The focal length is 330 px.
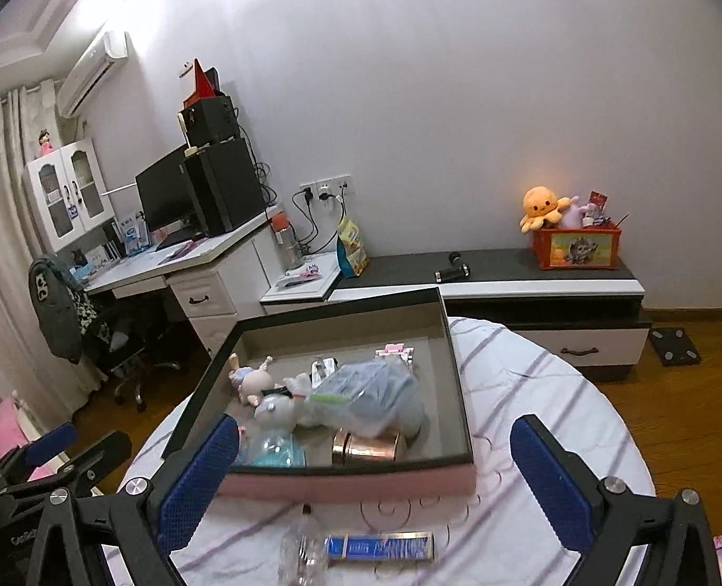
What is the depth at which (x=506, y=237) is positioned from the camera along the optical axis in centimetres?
125.0

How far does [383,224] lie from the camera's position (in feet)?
4.572

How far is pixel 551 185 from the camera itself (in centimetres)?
108.2

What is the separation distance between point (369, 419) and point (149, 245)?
2.171 metres

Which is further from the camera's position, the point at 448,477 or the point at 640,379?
the point at 640,379

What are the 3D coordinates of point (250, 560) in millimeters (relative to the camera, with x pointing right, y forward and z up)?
(-94, 188, -215)

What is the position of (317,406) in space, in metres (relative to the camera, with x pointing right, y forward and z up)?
(-0.037, 0.256, -0.093)

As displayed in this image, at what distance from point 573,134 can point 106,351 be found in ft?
8.012

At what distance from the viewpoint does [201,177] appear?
3.696ft

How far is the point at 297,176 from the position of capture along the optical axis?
4.562 ft

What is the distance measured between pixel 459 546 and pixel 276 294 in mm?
1209

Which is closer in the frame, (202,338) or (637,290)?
(637,290)

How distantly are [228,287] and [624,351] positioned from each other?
4.938 ft

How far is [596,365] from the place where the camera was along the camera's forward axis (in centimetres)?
97.9

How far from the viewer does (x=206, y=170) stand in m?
1.111

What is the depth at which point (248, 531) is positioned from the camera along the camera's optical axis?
0.214 m

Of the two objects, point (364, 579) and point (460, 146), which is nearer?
point (364, 579)

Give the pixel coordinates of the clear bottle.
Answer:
[302, 552]
